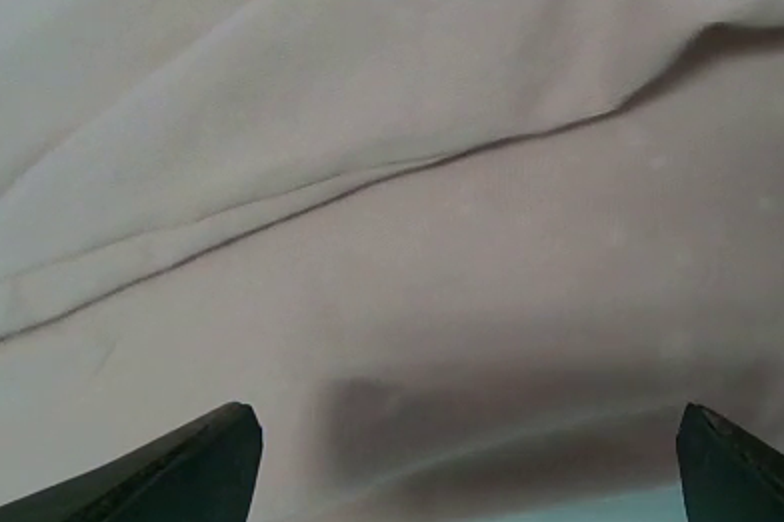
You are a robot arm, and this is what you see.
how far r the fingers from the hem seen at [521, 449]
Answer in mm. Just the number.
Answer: 28
